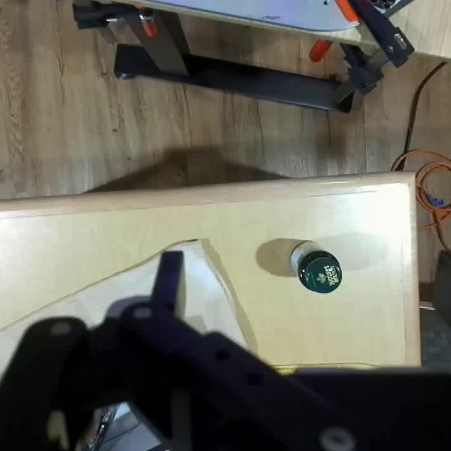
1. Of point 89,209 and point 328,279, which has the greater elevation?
point 328,279
